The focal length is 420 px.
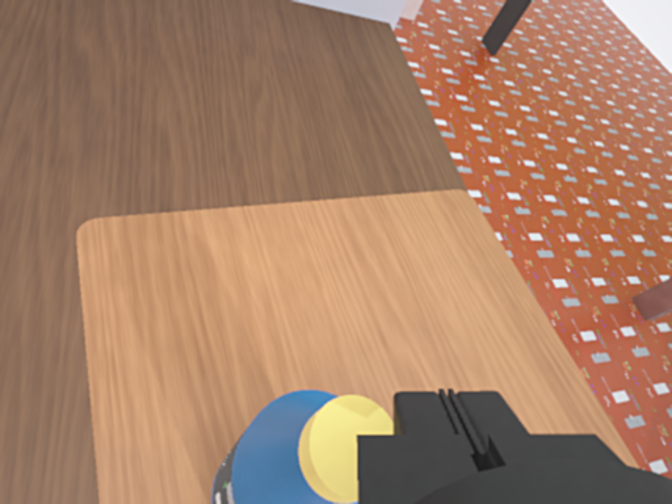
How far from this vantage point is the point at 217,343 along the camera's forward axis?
294 millimetres

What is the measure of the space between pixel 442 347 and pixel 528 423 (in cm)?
8.9

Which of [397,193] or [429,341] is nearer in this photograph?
[429,341]

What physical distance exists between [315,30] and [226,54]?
151 mm

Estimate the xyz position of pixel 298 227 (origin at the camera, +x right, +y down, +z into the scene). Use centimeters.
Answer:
(-3.3, -2.1, 37.3)

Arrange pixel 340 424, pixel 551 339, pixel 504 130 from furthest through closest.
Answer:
pixel 504 130, pixel 551 339, pixel 340 424

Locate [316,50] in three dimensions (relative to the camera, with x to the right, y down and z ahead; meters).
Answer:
(-0.024, -0.258, 0.540)

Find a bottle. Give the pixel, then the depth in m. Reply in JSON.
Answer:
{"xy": [320, 450], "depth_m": 0.126}

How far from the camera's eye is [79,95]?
1.231 feet

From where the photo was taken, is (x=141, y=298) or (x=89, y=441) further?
(x=141, y=298)

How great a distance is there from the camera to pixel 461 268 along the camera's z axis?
410 millimetres

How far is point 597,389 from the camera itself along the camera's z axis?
161.7 centimetres

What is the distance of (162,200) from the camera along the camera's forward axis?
344 millimetres

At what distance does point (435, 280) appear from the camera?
391 millimetres

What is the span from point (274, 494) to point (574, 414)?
31.6cm

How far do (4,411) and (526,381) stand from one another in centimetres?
37.3

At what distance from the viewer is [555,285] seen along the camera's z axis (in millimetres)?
1863

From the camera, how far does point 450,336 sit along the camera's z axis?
362 millimetres
